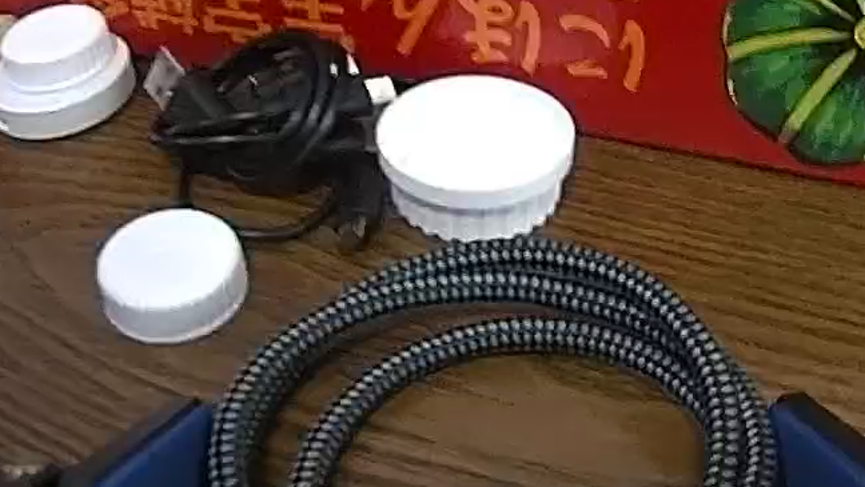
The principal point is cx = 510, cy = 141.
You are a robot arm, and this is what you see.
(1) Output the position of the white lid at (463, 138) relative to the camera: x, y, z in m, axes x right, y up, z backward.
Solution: [-0.006, 0.008, -0.208]
